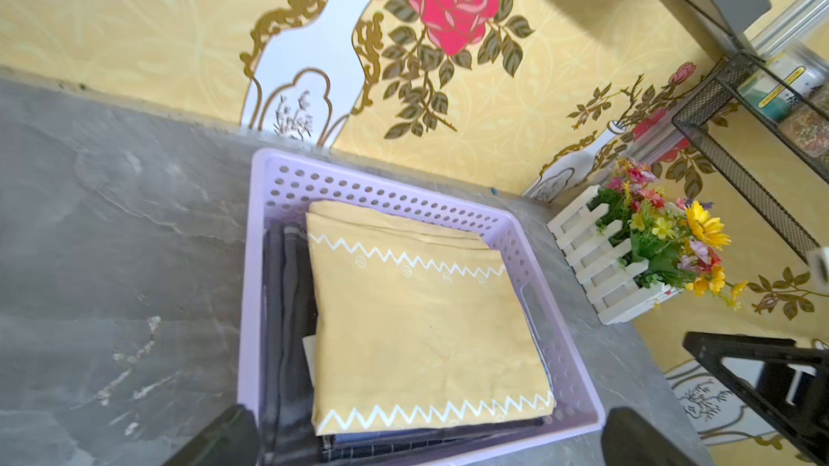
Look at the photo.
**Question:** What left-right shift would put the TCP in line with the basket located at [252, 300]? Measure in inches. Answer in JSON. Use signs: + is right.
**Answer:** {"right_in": -4.5}

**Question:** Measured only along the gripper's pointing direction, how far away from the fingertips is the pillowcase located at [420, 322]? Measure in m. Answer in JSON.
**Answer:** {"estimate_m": 0.202}

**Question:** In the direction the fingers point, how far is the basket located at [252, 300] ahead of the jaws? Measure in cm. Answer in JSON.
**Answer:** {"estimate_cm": 13.2}

